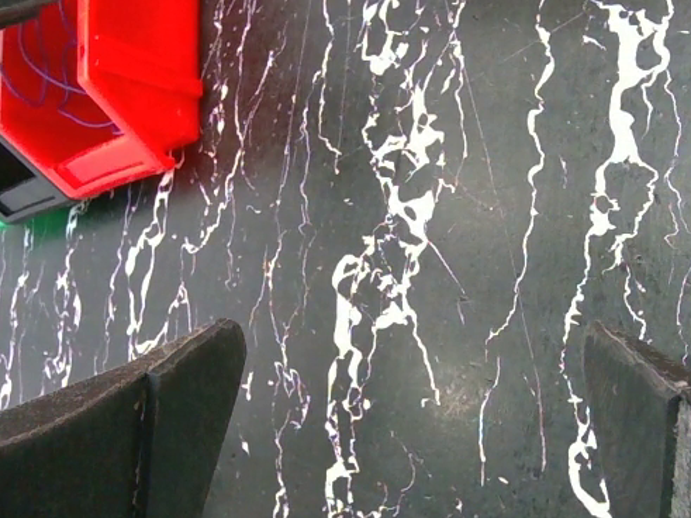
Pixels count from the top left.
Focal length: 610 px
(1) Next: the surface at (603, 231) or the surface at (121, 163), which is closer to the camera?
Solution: The surface at (603, 231).
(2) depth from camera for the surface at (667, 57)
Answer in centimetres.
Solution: 20.8 centimeters or so.
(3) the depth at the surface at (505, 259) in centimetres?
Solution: 24.9 centimeters.
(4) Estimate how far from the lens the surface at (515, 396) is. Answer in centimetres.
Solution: Somewhere near 24.1 centimeters.
